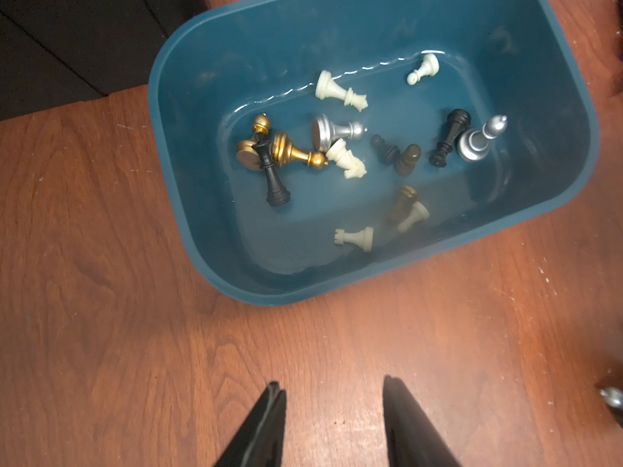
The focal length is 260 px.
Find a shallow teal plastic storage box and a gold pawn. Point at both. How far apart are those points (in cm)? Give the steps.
Shallow teal plastic storage box: pixel (240, 64), depth ~ 18.0 cm
Gold pawn: pixel (286, 153), depth ~ 19.5 cm
Offset in the image plane ~ 6.1 cm
Depth offset = 19.5 - 18.0 = 1.5 cm
Total distance = sqrt(offset in the image plane**2 + depth offset**2) = sqrt(6.1**2 + 1.5**2) = 6.3 cm
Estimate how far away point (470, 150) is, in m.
0.21
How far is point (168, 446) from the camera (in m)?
0.18
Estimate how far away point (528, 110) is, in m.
0.19
